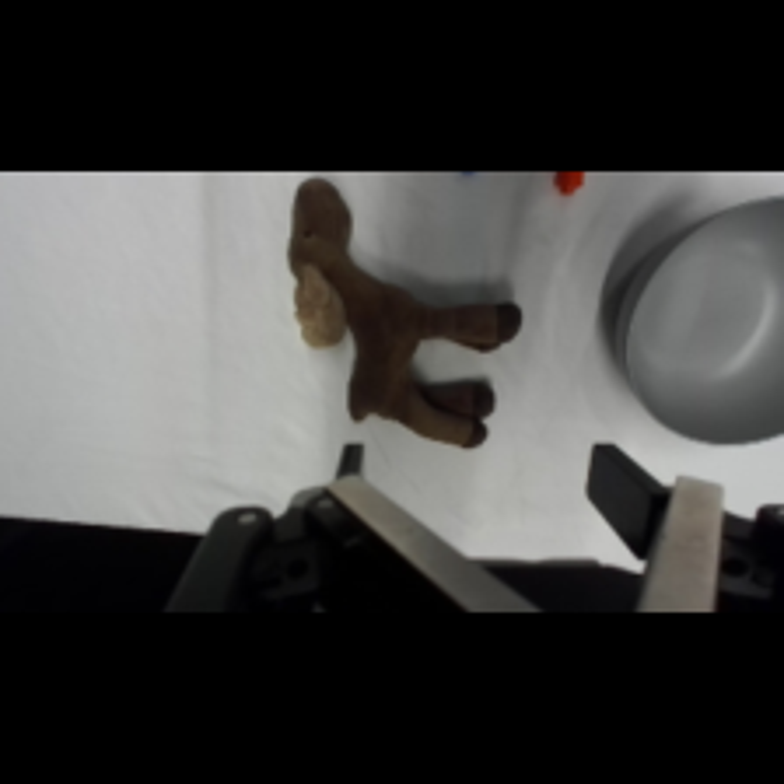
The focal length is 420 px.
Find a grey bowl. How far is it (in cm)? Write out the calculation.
Position in the image: (701, 323)
Endpoints: (700, 225), (700, 439)
Span in pixels = 439 − 225 = 214 px
True span ≈ 16.4 cm
Distance from the camera = focal length × true span / span in pixels = 420 × 16.4 / 214 = 32.2 cm
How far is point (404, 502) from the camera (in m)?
0.421
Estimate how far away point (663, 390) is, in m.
0.354
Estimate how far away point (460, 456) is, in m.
0.402
